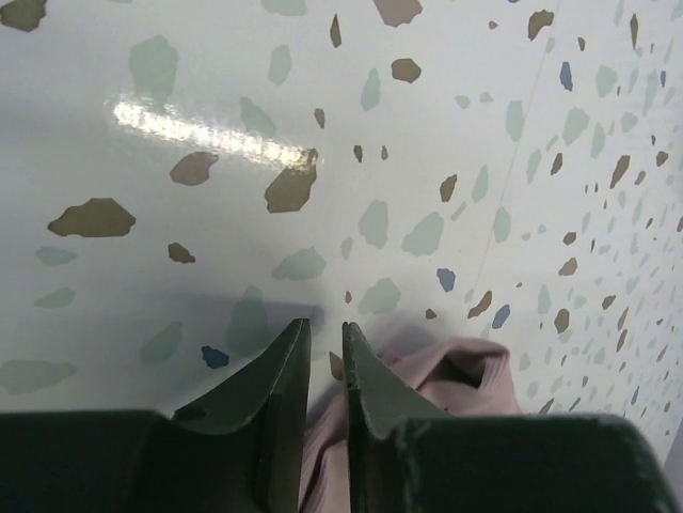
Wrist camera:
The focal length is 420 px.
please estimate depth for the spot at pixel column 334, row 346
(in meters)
Estimated at 0.167m.

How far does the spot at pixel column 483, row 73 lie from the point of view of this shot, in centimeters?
Depth: 17.2cm.

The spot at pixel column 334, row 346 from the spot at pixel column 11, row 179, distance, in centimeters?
Close to 11.5cm.

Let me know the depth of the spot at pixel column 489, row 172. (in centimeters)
It's roughly 19.1cm from the lens.

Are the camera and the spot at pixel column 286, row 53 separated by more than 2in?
yep

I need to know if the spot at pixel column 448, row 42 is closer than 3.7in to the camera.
nope

